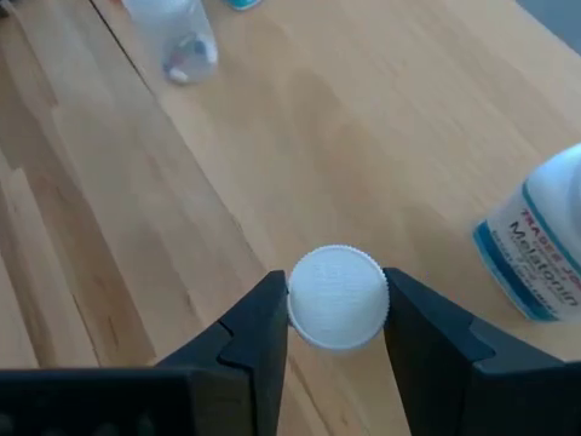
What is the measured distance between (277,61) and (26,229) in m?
0.294

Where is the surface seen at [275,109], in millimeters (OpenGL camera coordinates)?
(-8, 57, -208)

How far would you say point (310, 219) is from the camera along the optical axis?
0.606 ft

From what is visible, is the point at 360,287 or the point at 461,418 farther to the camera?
the point at 360,287

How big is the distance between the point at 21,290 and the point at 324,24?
1.085ft

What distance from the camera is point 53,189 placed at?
14.77 inches

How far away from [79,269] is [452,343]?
0.353 metres

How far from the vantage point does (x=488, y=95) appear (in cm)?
20.0

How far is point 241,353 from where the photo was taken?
0.205 ft

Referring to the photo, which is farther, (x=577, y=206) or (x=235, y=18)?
(x=235, y=18)

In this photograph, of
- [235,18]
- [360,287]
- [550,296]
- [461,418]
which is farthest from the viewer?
[235,18]

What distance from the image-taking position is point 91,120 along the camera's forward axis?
0.398m

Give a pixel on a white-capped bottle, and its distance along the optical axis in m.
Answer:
(337,298), 0.097 m

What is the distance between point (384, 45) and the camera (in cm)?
21.6

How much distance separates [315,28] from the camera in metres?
0.224

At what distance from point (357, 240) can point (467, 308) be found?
0.055 m

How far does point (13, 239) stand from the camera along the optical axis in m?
0.361

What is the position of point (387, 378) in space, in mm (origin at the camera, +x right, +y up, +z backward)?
(40, -65, -158)
